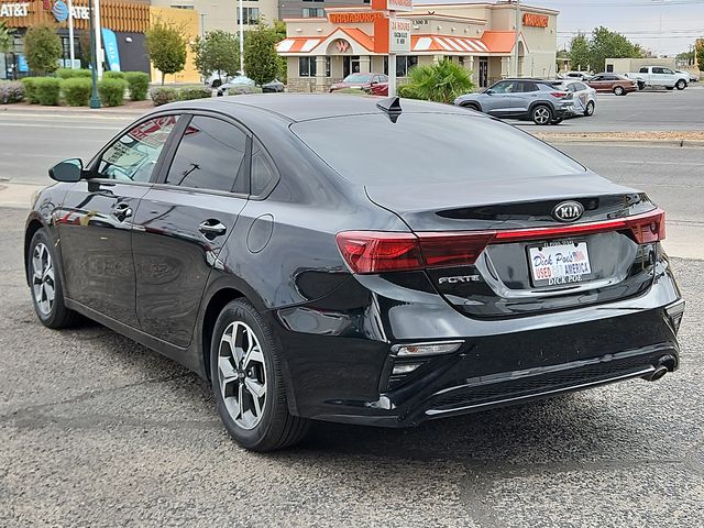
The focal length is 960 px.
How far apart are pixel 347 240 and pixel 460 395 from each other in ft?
2.48

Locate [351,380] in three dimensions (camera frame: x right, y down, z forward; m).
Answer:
(0.00, 0.46, 3.82)

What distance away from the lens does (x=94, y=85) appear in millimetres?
41031

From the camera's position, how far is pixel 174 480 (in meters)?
4.07

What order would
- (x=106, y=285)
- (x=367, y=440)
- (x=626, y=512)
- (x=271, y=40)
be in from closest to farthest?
(x=626, y=512) < (x=367, y=440) < (x=106, y=285) < (x=271, y=40)

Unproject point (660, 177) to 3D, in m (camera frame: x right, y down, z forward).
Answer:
(4.77, -1.33, 14.88)

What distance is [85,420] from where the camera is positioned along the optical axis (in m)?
4.81

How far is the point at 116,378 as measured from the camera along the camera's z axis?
18.0 ft

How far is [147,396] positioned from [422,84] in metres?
26.8

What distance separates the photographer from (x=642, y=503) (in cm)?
380

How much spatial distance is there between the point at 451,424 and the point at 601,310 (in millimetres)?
1064

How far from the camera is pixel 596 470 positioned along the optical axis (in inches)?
163

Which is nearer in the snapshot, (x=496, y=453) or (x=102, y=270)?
(x=496, y=453)

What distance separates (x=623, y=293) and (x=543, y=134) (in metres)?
20.9

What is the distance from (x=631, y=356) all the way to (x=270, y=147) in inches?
74.0

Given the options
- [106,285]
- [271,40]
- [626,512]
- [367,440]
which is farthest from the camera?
[271,40]

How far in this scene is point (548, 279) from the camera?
3918 millimetres

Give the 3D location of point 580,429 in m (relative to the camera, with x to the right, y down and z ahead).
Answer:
(1.10, 0.80, 4.62)

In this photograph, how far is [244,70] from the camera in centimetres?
6944

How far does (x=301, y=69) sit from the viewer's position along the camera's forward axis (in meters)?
67.6

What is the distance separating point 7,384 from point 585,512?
10.9 ft

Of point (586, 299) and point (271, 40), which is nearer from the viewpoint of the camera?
point (586, 299)

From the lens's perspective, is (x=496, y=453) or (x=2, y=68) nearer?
(x=496, y=453)
